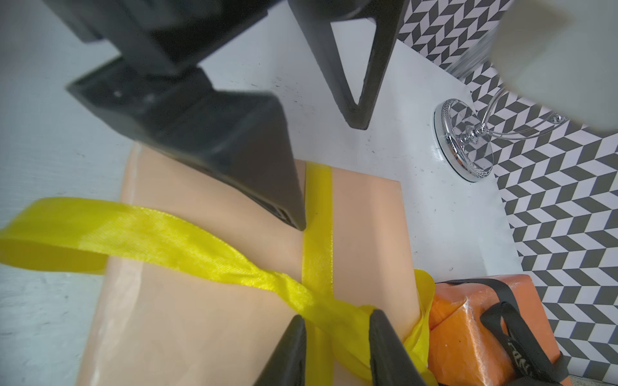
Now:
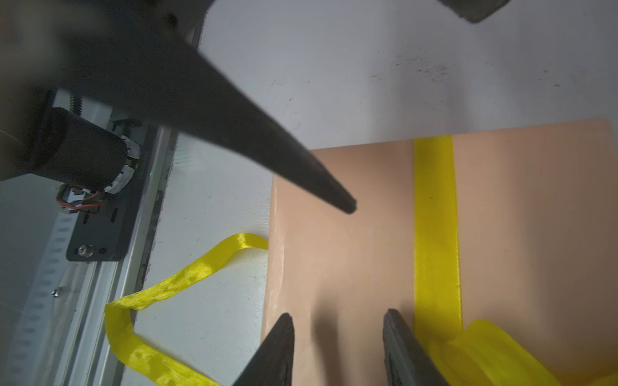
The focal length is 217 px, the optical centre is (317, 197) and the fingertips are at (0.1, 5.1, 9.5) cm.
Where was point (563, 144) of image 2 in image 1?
[385, 195]
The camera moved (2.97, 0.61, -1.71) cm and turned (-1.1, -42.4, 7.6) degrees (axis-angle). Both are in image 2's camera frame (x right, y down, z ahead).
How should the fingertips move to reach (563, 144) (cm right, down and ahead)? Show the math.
Same point in image 1: (385, 195)
Lens distortion: small
Without the rotation = (385, 195) rotated by (1.1, 42.4, -7.6) degrees = (686, 152)
Shift in x = 686 - 563 = 123 px
Pixels from centre = 686 - 317 = 369 px
Depth = (focal length * move right - pixels from centre * move ahead) / shift = (217 * 2.97 - 369 * (-1.71)) / 123 = (644.49 - (-630.99)) / 123 = 1275.48 / 123 = 10.4 cm
Right of the camera = (x - centre x) * depth / focal length = (563 - 317) * 10.4 / 217 = 11.8 cm
Down from the camera = (y - centre y) * depth / focal length = (144 - 197) * 10.4 / 217 = -2.5 cm
Offset = (right, down, depth) - fingertips = (11.8, -2.5, 10.4) - (0.1, 5.1, 9.5) = (11.7, -7.6, 0.9) cm
Between the fingers? no
